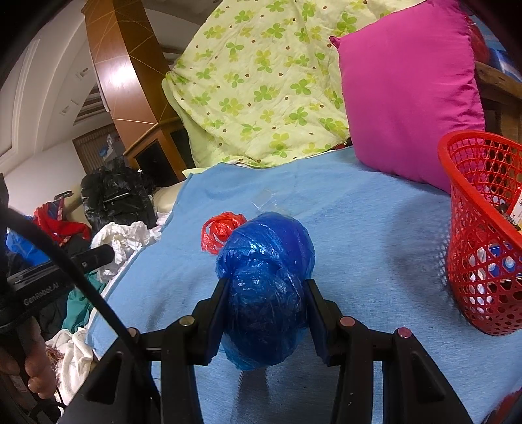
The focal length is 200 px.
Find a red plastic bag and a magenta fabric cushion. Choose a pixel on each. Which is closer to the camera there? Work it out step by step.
Red plastic bag: at (222, 224), depth ≈ 37.3 cm
Magenta fabric cushion: at (408, 95), depth ≈ 20.1 cm
Comparison: 20.1 < 37.3
Closer to the camera: magenta fabric cushion
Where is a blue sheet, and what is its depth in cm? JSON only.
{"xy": [377, 230], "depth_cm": 26.5}
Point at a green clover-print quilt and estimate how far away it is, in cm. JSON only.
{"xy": [253, 89], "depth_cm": 85.9}
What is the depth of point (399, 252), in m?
0.22
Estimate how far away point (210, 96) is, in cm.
91.7
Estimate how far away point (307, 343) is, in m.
0.18
